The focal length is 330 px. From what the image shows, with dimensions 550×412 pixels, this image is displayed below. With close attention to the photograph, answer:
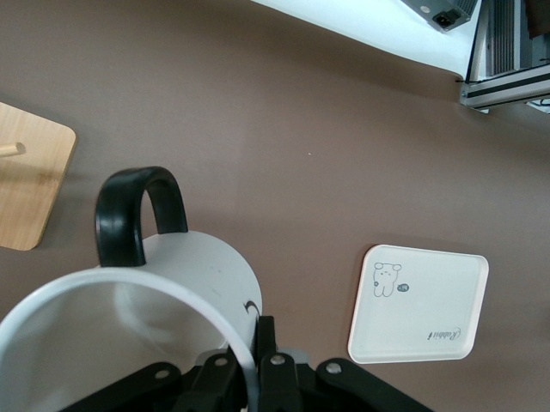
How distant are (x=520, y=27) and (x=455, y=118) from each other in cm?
18.0

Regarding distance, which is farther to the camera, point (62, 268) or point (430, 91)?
point (430, 91)

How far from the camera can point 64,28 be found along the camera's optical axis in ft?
1.304

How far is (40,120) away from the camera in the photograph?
391 mm

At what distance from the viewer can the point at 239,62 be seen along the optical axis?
0.473 m

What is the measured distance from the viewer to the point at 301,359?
0.135 m

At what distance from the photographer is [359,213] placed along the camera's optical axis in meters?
0.569

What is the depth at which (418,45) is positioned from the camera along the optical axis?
22.76 inches

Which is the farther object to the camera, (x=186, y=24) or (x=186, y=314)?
(x=186, y=24)

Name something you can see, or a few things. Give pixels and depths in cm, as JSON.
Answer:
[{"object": "cup", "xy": [185, 284], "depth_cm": 10.8}]

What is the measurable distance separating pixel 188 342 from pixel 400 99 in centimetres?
53.2

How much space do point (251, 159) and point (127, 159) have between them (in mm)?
169

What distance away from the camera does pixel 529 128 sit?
2.264 ft

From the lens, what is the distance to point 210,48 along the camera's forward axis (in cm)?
45.8

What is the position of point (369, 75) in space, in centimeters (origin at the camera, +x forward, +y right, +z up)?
(54.7, 15.0, 22.2)

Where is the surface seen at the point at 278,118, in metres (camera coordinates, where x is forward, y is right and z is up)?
(0.501, 0.000, 0.138)

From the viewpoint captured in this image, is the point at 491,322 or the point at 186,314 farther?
the point at 491,322

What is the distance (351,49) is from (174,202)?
485 millimetres
